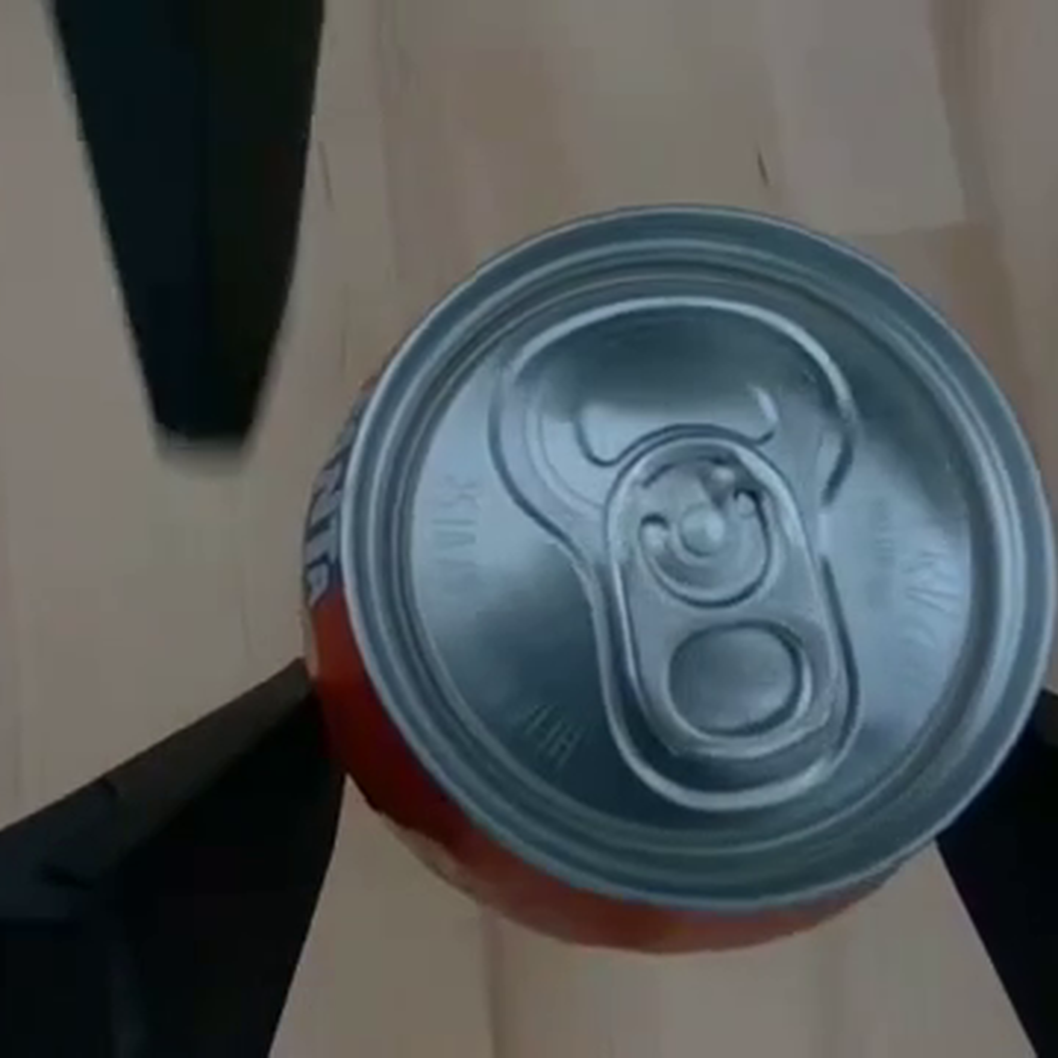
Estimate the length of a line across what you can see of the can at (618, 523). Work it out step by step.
Real size ≈ 5.6 cm
Opposite edges: (419, 324), (932, 837)
Apparent size = √((932 - 419)² + (837 - 324)²) = 725 px
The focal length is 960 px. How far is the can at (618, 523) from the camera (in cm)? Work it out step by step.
Depth = focal length × real size / apparent size = 960 × 5.6 / 725 = 7.4 cm
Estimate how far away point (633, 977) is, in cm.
19.8
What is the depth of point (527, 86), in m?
0.224
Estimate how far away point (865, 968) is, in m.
0.199
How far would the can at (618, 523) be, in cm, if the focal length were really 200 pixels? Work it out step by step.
Depth = focal length × real size / apparent size = 200 × 5.6 / 725 = 1.5 cm
